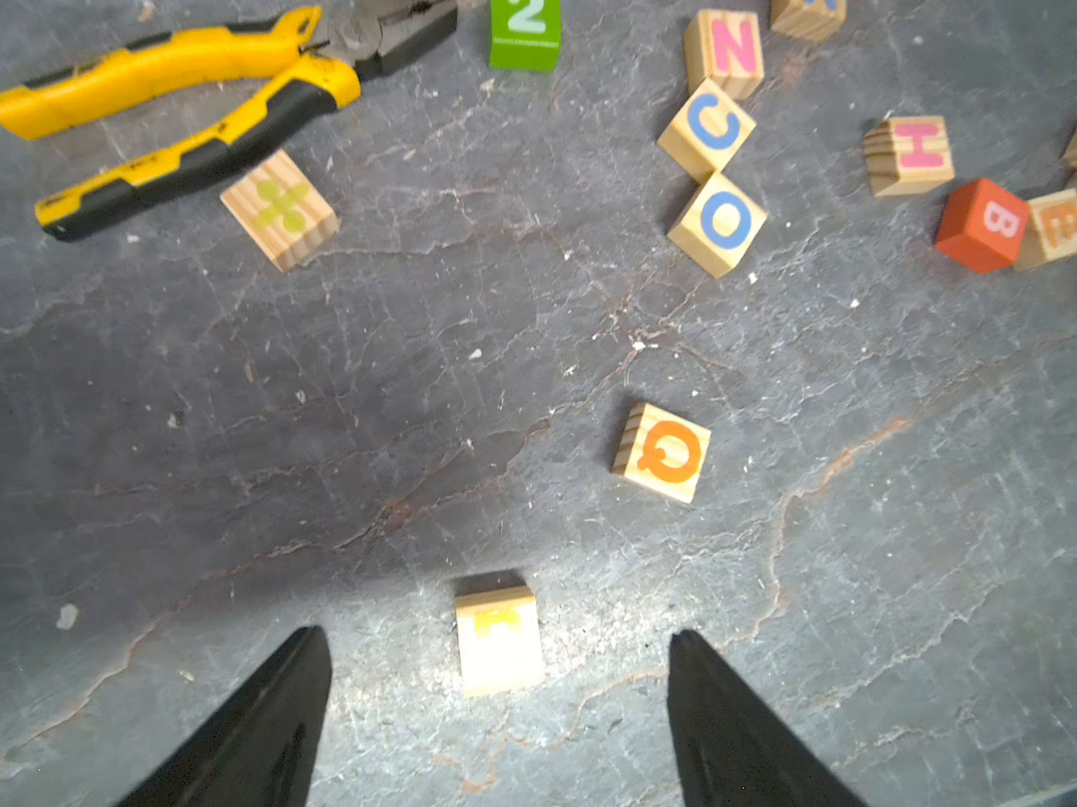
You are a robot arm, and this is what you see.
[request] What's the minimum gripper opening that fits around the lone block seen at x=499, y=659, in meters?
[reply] My estimate is 0.030 m.
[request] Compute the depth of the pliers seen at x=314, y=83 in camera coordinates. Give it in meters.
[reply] Depth: 0.175 m.
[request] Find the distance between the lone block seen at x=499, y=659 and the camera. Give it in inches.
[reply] 6.5 in or so.
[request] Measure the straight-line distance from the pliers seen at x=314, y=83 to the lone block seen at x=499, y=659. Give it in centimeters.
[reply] About 21.4 cm, straight-line.
